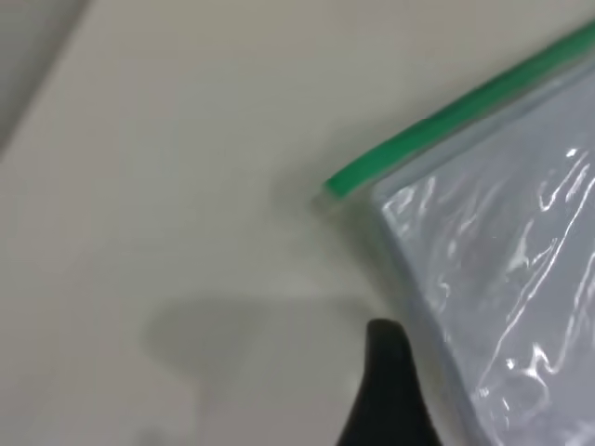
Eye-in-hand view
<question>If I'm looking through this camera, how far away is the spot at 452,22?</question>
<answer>0.284 metres</answer>
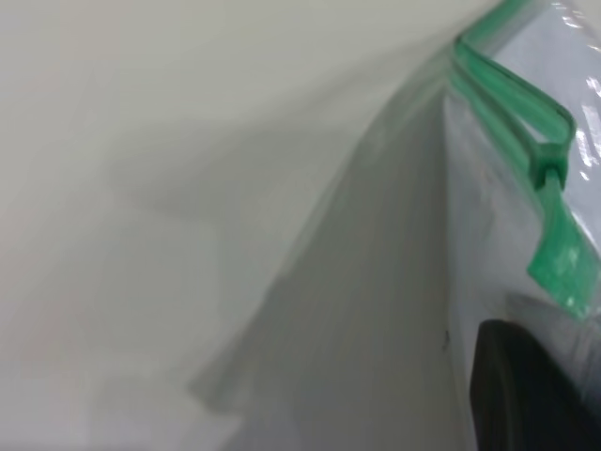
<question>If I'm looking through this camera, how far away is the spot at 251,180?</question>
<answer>0.208 metres</answer>
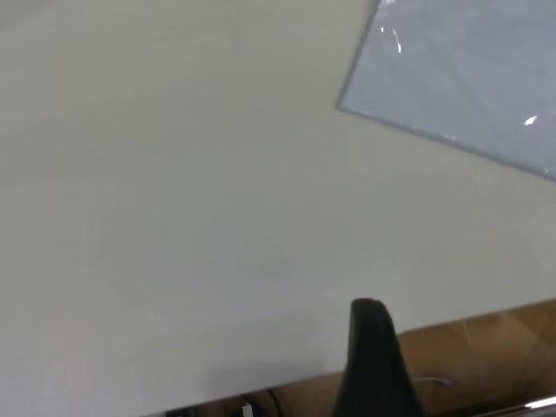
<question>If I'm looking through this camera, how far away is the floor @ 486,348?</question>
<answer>1.344 metres</answer>
